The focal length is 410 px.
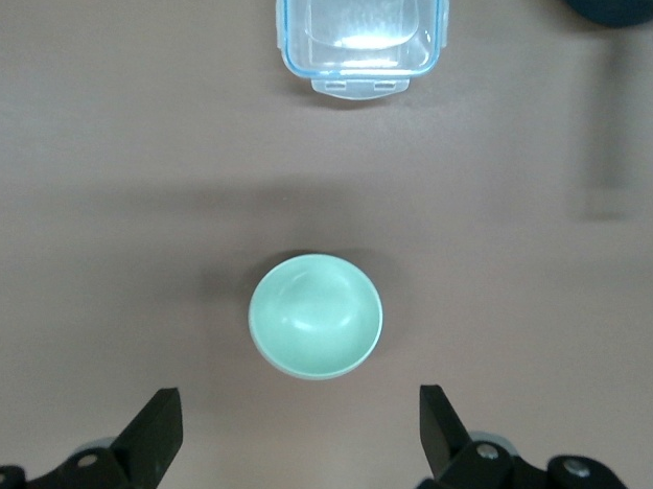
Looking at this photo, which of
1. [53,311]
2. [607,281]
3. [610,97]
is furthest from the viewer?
[53,311]

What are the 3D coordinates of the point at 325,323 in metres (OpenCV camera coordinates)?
(-0.001, 0.088, 0.453)

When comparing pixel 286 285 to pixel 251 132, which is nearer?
pixel 251 132

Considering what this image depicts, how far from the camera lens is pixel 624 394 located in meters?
0.468

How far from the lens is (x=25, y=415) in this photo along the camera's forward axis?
1.638 feet

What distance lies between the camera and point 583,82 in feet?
1.277

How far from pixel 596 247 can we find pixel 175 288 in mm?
462

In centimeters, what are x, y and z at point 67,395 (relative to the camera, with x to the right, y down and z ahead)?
(-31.8, 18.5, 49.1)

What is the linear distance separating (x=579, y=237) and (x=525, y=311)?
0.320 feet

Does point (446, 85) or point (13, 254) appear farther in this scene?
point (13, 254)

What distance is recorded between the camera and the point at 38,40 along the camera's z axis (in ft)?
1.298

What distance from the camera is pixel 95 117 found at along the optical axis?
412 millimetres

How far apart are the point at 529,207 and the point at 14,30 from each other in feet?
1.788

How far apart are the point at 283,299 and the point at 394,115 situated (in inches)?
8.89

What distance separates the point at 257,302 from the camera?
0.425m

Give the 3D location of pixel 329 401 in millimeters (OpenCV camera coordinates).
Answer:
(4, 189, 483)

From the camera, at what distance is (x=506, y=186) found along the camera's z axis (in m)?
0.416

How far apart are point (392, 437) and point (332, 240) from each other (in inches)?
10.13

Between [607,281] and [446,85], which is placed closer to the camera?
[446,85]

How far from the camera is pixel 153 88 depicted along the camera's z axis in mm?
403

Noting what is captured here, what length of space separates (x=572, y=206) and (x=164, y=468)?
1.432 ft

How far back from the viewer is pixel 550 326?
1.479 feet

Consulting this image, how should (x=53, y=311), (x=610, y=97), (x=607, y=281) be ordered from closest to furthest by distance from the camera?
(x=610, y=97), (x=607, y=281), (x=53, y=311)
